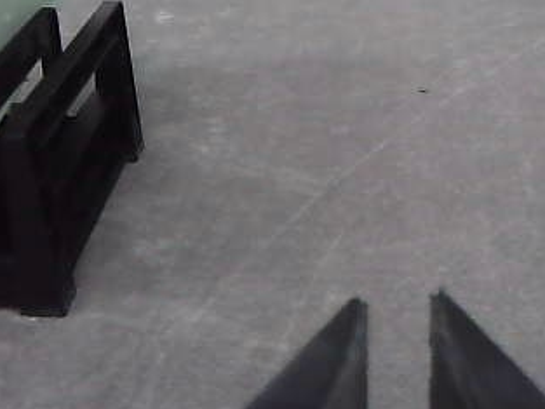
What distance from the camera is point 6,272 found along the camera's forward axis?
0.310 meters

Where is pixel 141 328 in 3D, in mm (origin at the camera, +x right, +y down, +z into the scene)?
(-47, 45, 305)

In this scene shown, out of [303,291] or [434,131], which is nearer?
[303,291]

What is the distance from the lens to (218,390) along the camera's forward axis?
0.914ft

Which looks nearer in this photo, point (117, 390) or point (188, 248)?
point (117, 390)

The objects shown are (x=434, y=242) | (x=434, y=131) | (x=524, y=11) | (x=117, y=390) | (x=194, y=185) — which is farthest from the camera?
(x=524, y=11)

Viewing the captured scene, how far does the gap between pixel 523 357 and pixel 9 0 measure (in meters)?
0.226

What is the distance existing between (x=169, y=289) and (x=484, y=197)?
148 mm

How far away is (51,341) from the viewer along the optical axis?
11.88 inches

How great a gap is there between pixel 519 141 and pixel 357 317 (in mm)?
308

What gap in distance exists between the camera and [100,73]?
364mm

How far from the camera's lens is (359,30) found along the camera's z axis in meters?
0.522

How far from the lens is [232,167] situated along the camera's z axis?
1.277ft

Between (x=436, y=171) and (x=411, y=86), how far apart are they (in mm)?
92

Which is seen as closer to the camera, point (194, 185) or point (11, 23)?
point (11, 23)

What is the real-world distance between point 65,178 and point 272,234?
0.285 ft

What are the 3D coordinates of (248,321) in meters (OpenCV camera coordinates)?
(-0.009, 0.043, 0.304)

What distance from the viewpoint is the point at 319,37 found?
1.688ft

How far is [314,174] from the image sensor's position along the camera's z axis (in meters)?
0.382

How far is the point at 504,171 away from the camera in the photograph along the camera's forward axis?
0.379 metres

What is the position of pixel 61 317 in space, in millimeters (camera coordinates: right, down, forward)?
(-76, 41, 312)

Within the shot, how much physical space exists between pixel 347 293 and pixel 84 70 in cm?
13.5

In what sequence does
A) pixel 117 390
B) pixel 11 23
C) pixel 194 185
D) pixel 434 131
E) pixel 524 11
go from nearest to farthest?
pixel 117 390, pixel 11 23, pixel 194 185, pixel 434 131, pixel 524 11
